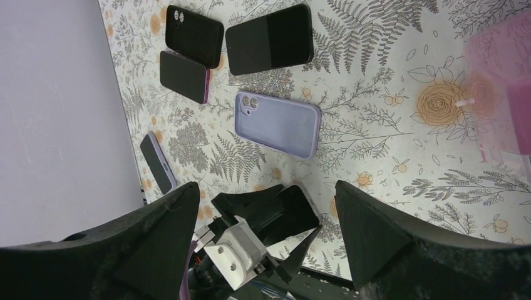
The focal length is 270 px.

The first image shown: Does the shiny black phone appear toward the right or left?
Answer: left
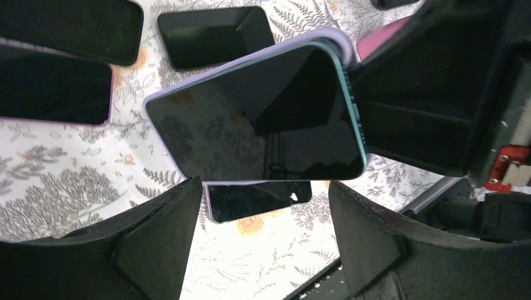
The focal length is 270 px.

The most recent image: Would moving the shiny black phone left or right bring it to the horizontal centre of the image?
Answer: right
